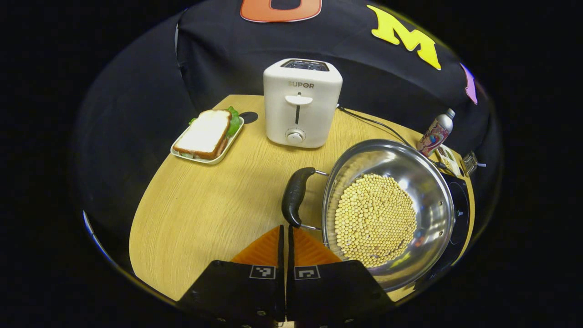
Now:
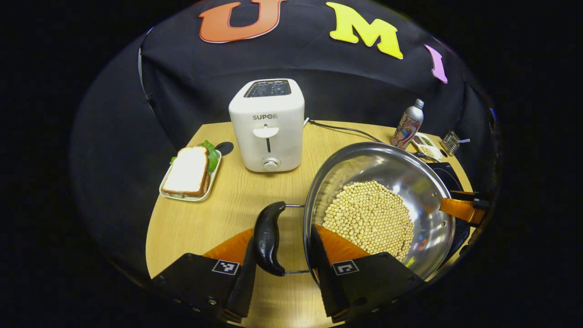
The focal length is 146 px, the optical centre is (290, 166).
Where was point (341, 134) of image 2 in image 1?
[369, 126]
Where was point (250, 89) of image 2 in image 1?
[287, 64]
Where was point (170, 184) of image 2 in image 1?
[183, 143]
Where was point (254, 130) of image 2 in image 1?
[286, 96]
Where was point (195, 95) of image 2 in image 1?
[228, 66]
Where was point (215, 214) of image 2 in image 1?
[223, 180]
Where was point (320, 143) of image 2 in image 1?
[347, 130]
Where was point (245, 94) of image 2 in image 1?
[281, 65]
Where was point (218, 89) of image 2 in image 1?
[252, 63]
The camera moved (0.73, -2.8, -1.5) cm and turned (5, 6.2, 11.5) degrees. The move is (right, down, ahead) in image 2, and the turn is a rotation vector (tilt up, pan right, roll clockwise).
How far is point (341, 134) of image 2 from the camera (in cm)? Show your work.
Same point in image 1: (369, 126)
Lens distortion: too large to triangulate
Depth by eye ≈ 40.0 cm
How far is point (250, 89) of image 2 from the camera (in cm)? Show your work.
Same point in image 1: (287, 64)
Lens distortion: too large to triangulate
Depth by eye ≈ 24.1 cm
